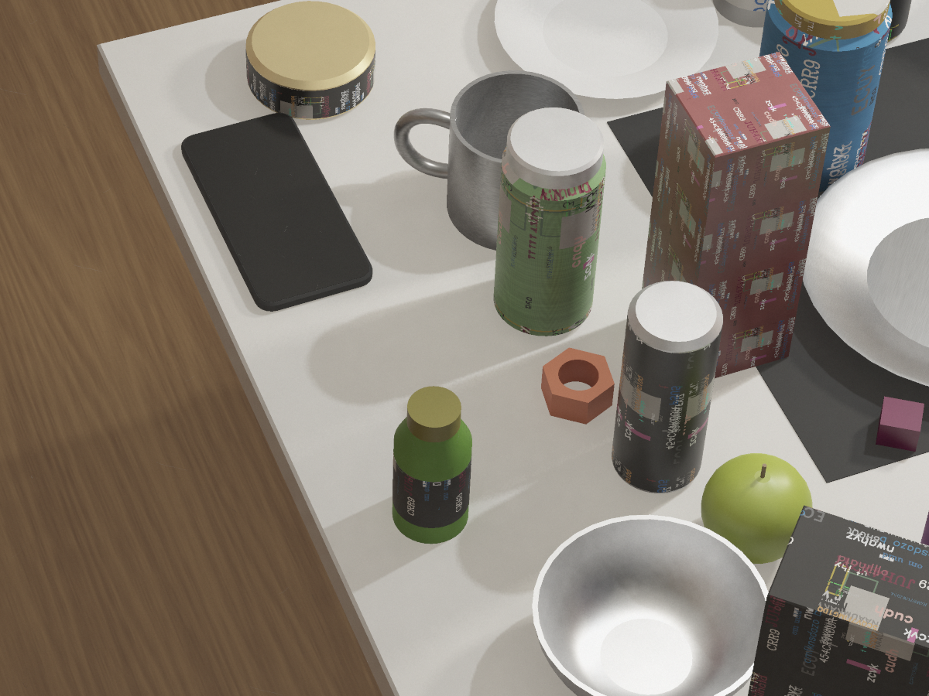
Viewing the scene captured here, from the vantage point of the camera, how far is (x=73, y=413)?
2580 mm

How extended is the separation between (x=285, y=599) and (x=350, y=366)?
0.793m

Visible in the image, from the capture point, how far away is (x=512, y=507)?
1.622m

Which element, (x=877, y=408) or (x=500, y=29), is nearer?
(x=877, y=408)

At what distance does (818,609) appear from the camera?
1332mm

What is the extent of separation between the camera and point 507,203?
5.368 feet

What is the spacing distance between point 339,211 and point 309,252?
40 millimetres

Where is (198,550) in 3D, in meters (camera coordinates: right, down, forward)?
(-0.236, 0.180, 2.481)

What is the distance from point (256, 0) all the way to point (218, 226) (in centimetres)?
124.0

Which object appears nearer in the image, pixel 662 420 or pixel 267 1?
pixel 662 420

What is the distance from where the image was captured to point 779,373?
1.695 meters

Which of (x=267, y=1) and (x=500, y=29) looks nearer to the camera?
(x=500, y=29)

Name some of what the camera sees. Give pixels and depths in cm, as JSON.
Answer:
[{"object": "phone", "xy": [275, 212], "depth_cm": 176.0}, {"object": "bowl", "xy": [649, 610], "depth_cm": 157.1}]

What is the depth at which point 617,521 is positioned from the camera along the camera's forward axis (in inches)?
61.32

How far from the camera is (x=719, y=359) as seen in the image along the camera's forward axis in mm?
1678

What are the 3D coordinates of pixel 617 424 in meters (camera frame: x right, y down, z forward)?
(0.088, 0.044, 1.612)

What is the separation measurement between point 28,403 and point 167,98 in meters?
0.807

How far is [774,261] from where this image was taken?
1627 millimetres
